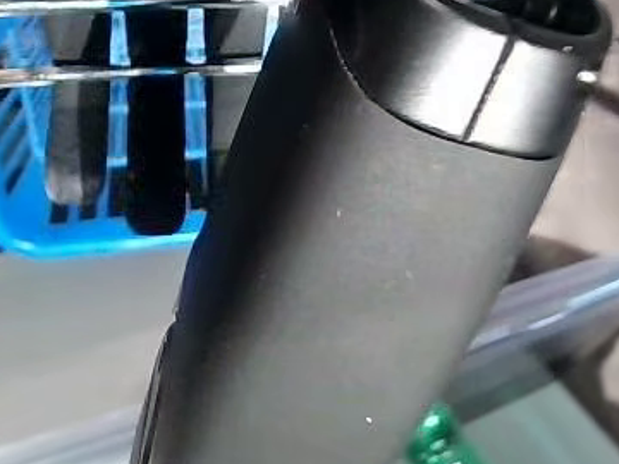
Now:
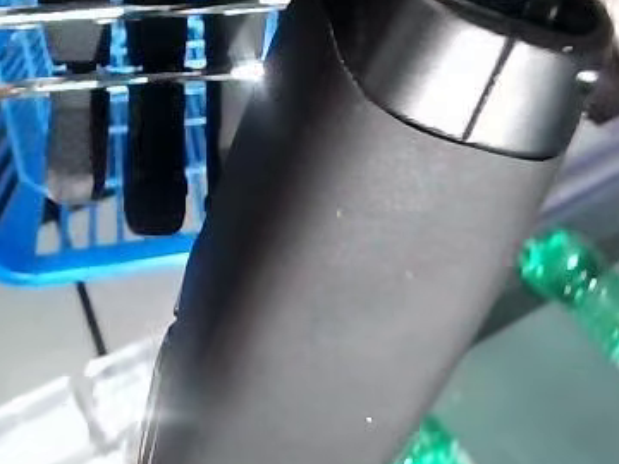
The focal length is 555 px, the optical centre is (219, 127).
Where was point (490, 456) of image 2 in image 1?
out of view
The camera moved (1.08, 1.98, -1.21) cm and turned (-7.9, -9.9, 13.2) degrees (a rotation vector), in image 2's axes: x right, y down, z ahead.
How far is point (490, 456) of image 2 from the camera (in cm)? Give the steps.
Match in image 1: out of view, so can't triangulate
Depth by eye ≈ 58.5 cm
